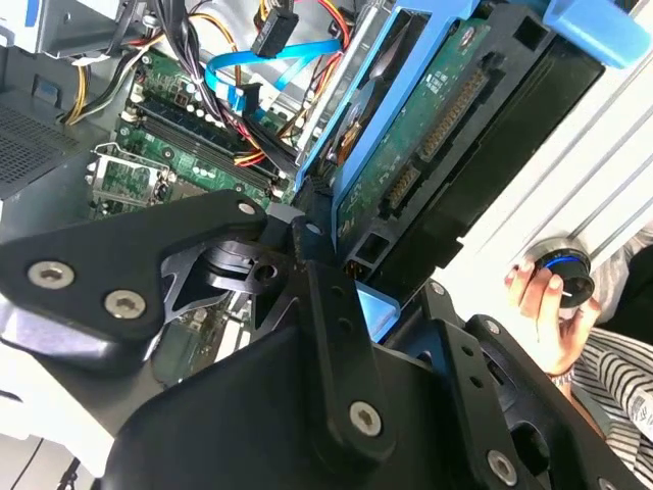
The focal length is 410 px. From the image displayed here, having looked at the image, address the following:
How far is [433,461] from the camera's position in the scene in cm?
6.9

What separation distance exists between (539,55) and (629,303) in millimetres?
758

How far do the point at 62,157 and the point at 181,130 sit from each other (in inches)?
3.84

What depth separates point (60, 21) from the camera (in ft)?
0.730

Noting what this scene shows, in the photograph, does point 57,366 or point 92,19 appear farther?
point 92,19

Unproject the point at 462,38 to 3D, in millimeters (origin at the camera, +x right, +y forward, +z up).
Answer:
(36, 106, 54)

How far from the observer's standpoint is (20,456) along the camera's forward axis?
1.219 meters

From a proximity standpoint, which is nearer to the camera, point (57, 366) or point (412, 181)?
point (57, 366)

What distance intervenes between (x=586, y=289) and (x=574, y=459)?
41.3 cm

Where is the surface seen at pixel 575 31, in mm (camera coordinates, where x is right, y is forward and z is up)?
(51, 82, 43)

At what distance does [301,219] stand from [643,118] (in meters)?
0.417

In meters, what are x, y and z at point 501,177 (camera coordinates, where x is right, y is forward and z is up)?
(0.045, 0.102, 0.017)

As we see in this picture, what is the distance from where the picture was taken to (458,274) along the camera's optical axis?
1.566 ft

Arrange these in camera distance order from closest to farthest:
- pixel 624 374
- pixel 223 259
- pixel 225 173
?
pixel 223 259
pixel 225 173
pixel 624 374

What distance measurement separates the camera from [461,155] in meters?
0.101

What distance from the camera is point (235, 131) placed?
33.1 cm

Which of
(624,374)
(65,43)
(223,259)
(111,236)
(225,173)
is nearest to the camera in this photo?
(111,236)

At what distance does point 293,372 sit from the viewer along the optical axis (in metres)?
0.073

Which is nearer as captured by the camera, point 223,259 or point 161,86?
point 223,259

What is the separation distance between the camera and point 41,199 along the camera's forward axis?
316mm

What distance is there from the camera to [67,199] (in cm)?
36.5

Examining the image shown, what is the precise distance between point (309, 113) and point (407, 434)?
0.271 meters

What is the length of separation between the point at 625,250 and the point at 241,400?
2.605ft
